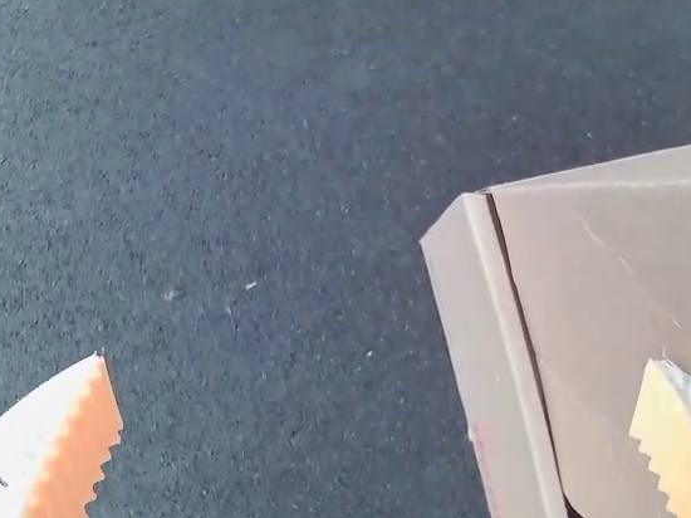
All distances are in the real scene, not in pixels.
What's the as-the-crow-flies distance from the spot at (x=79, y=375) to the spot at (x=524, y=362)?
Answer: 0.113 metres.
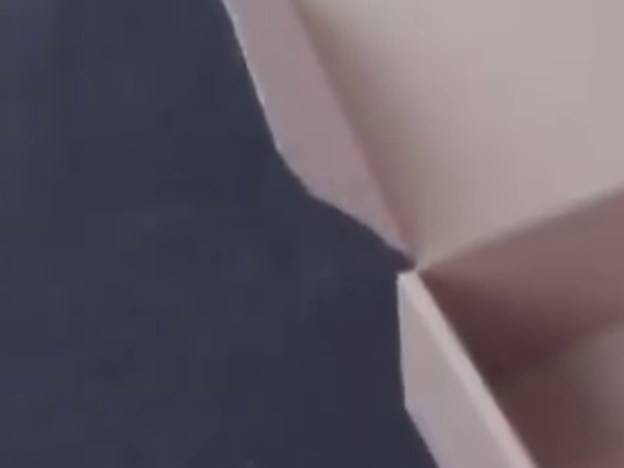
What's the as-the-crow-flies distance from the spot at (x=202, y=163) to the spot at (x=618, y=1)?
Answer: 0.209 metres.
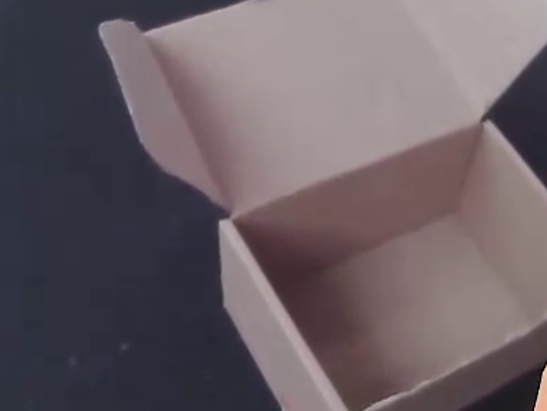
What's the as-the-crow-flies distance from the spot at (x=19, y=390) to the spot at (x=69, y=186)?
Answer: 0.155 metres.
